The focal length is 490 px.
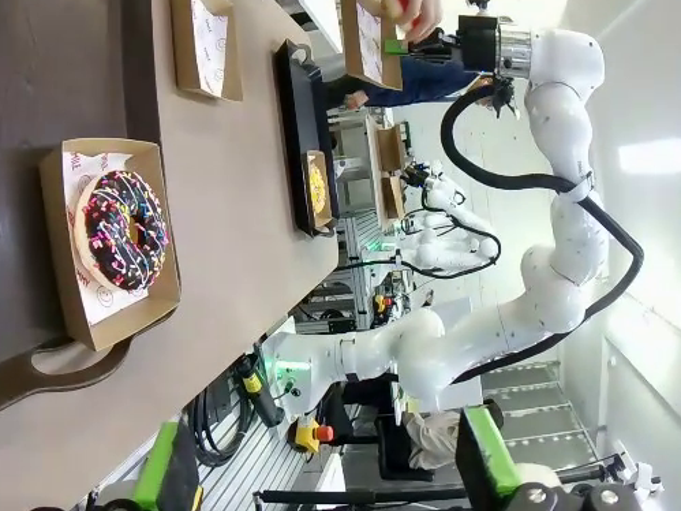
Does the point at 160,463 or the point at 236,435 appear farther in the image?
the point at 236,435

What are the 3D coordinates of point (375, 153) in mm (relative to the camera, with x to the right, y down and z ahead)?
(187, -536, 2565)

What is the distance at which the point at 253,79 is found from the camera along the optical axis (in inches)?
30.85

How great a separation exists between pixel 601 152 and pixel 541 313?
3476 millimetres

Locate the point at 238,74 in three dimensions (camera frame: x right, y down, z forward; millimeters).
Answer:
(-138, -245, 631)

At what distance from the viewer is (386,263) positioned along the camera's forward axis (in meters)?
2.685

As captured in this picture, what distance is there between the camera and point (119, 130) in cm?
40.4

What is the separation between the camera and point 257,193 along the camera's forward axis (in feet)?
2.501

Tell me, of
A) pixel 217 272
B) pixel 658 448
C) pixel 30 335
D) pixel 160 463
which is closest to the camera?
pixel 160 463

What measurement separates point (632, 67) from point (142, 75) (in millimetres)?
3438

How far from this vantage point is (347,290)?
2595 mm

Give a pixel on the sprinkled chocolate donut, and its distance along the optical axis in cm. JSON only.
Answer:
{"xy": [123, 230], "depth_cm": 33.9}

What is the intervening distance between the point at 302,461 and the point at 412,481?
2430 mm

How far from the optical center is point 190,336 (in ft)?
1.668

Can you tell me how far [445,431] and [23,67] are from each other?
129.39 inches

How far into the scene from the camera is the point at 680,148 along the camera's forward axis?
2352mm

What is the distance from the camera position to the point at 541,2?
3.842 metres

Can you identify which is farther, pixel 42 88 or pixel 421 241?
pixel 421 241
